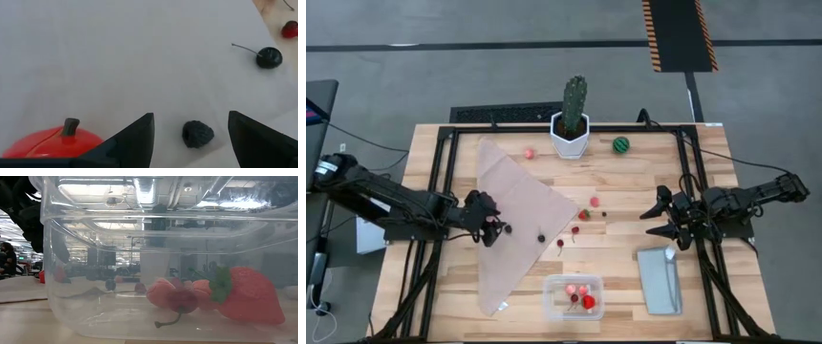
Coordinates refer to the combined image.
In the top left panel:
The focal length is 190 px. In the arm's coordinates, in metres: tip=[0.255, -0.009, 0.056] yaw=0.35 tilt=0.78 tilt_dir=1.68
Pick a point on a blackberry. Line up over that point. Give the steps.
Blackberry: at (198, 133)
Where the gripper would land: (167, 136)
Offset right in the picture ≈ 0.024 m
Offset up in the picture ≈ 0.002 m
Picture right, in the arm's axes = (cos(yaw), sin(yaw)) = (cos(0.35), sin(0.35)) = (0.939, 0.343)
Picture up, in the arm's axes = (-sin(yaw), cos(yaw)) = (-0.343, 0.939)
Move = offset right × picture right + offset up × picture up = 0.024 × (0.939, 0.343) + 0.002 × (-0.343, 0.939) = (0.022, 0.010) m
Target = tip + move = (0.255, -0.009) + (0.022, 0.010) = (0.277, 0.001) m
Distance to move = √(0.022² + 0.010²) = 0.024 m
Lined up already (within 0.02 m)? 0.024 ≥ 0.02, so no
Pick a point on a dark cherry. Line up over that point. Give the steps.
Dark cherry: at (270, 57)
Where the gripper would land: (167, 136)
Offset right in the picture ≈ 0.105 m
Offset up in the picture ≈ 0.082 m
Picture right, in the arm's axes = (cos(yaw), sin(yaw)) = (cos(0.35), sin(0.35)) = (0.939, 0.343)
Picture up, in the arm's axes = (-sin(yaw), cos(yaw)) = (-0.343, 0.939)
Move = offset right × picture right + offset up × picture up = 0.105 × (0.939, 0.343) + 0.082 × (-0.343, 0.939) = (0.070, 0.113) m
Target = tip + move = (0.255, -0.009) + (0.070, 0.113) = (0.325, 0.104) m
Distance to move = √(0.070² + 0.113²) = 0.133 m
Lined up already (within 0.02 m)? 0.133 ≥ 0.02, so no
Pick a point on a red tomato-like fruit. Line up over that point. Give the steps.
Red tomato-like fruit: at (50, 144)
Where the gripper would land: (167, 136)
Offset right in the picture ≈ -0.080 m
Offset up in the picture ≈ -0.012 m
Picture right, in the arm's axes = (cos(yaw), sin(yaw)) = (cos(0.35), sin(0.35)) = (0.939, 0.343)
Picture up, in the arm's axes = (-sin(yaw), cos(yaw)) = (-0.343, 0.939)
Move = offset right × picture right + offset up × picture up = -0.080 × (0.939, 0.343) + (-0.012) × (-0.343, 0.939) = (-0.071, -0.039) m
Target = tip + move = (0.255, -0.009) + (-0.071, -0.039) = (0.184, -0.048) m
Distance to move = √((-0.071)² + (-0.039)²) = 0.081 m
Lined up already (within 0.02 m)? 0.081 ≥ 0.02, so no
